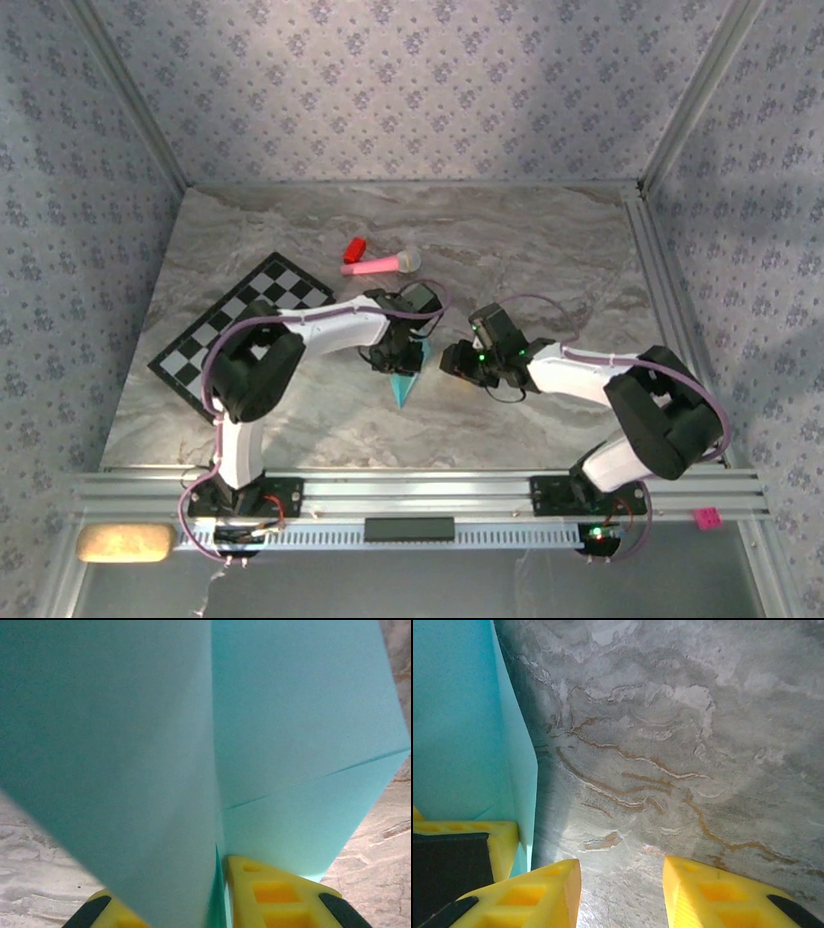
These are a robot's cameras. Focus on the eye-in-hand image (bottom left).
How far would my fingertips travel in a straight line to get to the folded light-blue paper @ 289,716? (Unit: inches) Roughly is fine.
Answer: 2in
